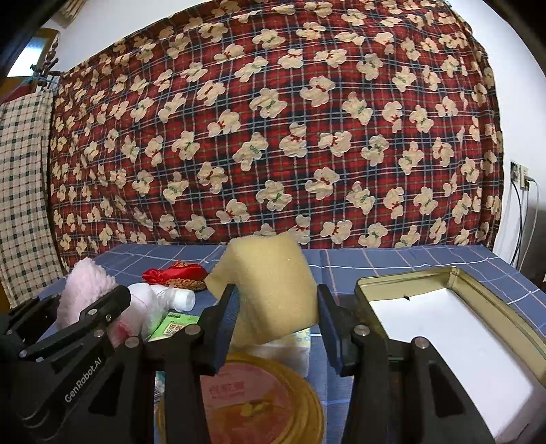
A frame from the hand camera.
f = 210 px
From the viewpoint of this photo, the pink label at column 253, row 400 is 10.3 centimetres away.
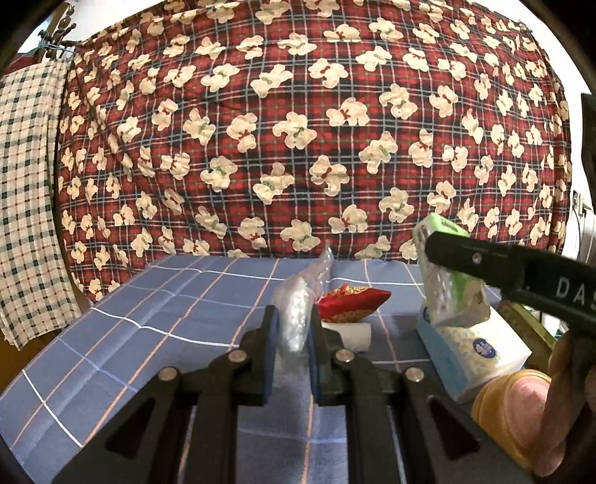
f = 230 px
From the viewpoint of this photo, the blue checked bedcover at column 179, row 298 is 32.4 centimetres away.
